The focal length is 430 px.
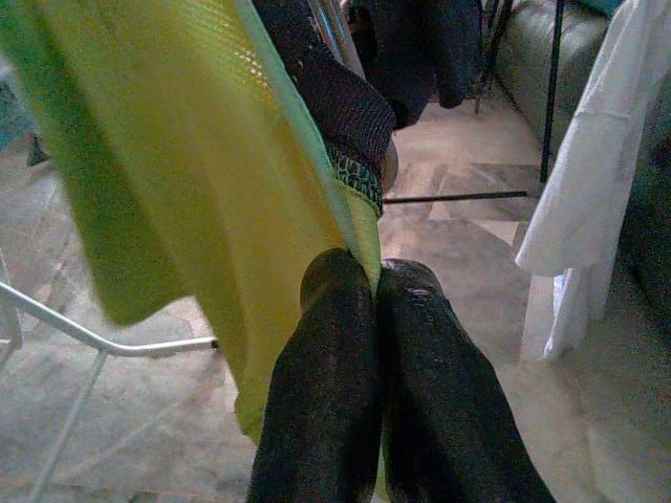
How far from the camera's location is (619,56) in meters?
0.52

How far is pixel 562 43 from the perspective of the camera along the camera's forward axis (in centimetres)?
114.6

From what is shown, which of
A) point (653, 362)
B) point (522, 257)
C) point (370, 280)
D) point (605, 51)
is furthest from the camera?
point (653, 362)

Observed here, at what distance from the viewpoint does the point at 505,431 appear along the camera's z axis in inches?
2.22

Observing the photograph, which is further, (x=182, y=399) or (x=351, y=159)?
(x=182, y=399)

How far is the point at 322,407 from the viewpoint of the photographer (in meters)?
0.06

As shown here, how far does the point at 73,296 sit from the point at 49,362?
212mm

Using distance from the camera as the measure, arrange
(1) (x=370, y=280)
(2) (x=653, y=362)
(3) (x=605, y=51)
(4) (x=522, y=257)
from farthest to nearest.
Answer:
(2) (x=653, y=362)
(4) (x=522, y=257)
(3) (x=605, y=51)
(1) (x=370, y=280)

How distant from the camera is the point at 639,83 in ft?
1.75

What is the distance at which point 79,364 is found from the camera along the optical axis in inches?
38.66

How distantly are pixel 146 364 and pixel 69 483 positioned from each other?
255mm

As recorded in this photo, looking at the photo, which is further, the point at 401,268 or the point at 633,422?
the point at 633,422

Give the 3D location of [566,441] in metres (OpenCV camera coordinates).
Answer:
(0.421, 0.361, 0.789)

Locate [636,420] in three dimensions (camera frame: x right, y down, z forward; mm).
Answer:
(562, 328, 805)

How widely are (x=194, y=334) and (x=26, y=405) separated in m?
0.37

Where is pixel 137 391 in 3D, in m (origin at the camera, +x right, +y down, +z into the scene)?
(-0.439, 0.310, 0.917)

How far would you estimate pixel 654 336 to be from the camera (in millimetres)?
911

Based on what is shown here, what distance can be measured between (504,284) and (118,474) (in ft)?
3.03

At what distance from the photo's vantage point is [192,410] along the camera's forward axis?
2.875 ft

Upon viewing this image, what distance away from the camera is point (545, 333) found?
0.94 m

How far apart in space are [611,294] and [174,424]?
3.325ft

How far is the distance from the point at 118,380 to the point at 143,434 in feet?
0.50

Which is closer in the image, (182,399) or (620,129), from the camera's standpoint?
(620,129)
